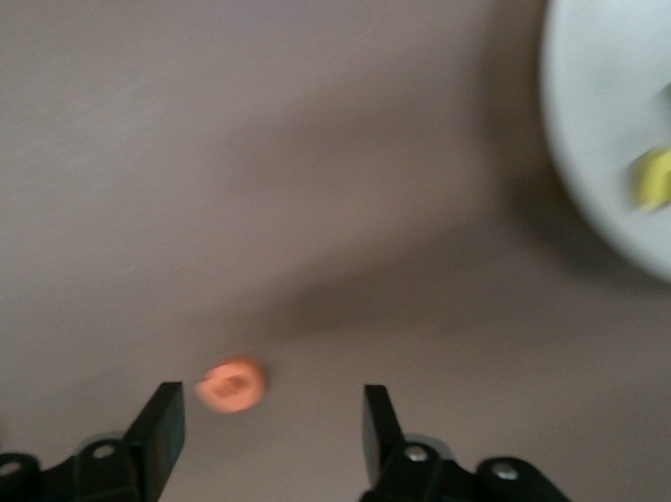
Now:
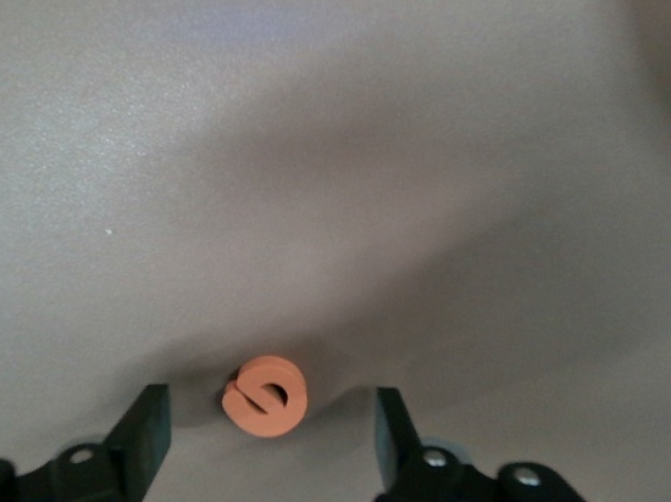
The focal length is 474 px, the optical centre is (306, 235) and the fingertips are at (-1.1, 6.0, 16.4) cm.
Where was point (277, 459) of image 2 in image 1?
[231, 435]
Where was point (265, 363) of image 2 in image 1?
[233, 361]
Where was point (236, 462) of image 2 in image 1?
[203, 436]
